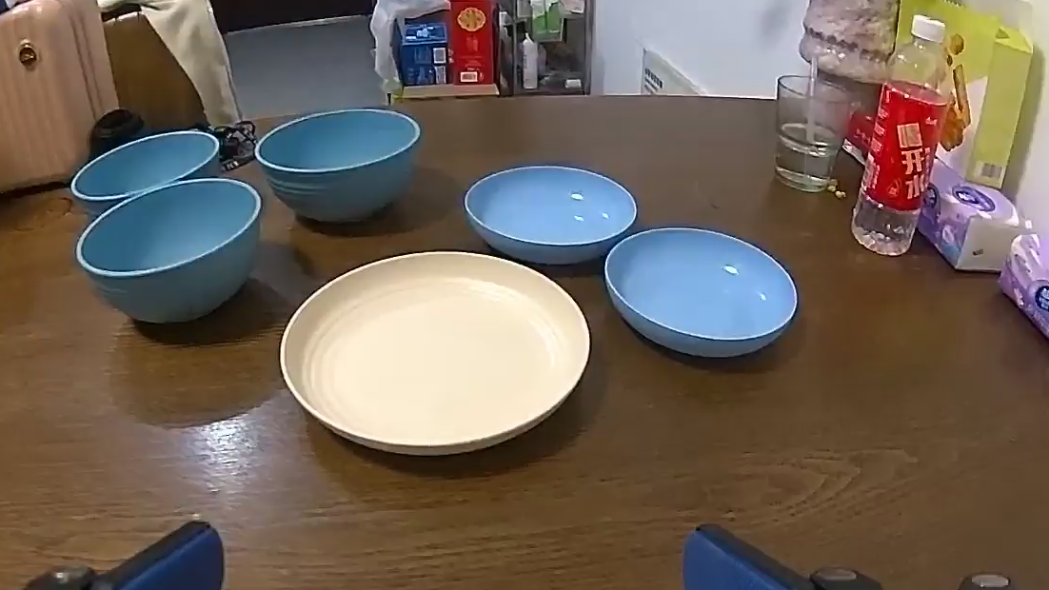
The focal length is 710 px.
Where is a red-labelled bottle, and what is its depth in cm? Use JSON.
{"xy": [917, 98], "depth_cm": 48.7}
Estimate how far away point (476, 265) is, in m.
0.534
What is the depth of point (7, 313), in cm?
56.4
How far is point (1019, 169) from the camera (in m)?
0.563
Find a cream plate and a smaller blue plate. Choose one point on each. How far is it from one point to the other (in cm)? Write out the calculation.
Cream plate: at (435, 351), depth ≈ 48.5 cm
Smaller blue plate: at (700, 291), depth ≈ 53.0 cm
Gap across the image ≈ 21.0 cm
Depth gap = 53.0 − 48.5 = 4.5 cm
Distance = √(gap across the image² + depth gap²) = √(21.0² + 4.5²) = 21.5 cm
